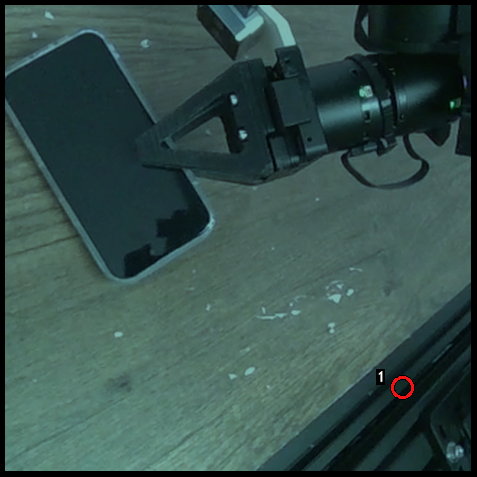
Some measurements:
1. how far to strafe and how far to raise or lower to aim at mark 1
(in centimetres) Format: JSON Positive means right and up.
{"right_cm": 12.6, "up_cm": -29.7}
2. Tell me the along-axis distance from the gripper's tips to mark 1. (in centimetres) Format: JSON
{"value_cm": 27.6}
